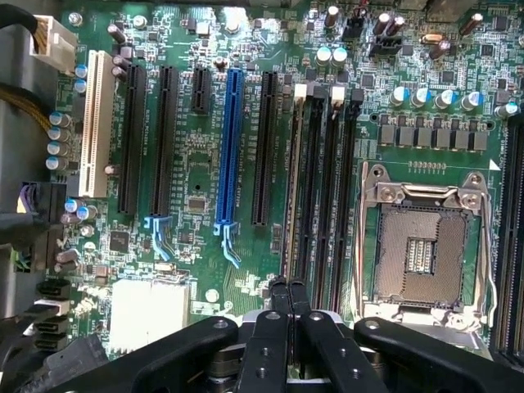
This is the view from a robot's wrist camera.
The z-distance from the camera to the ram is 0.19 metres.
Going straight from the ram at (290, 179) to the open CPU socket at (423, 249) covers 0.09 metres.
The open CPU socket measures 0.08 metres across.
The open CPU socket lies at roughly 0.19 metres from the camera.
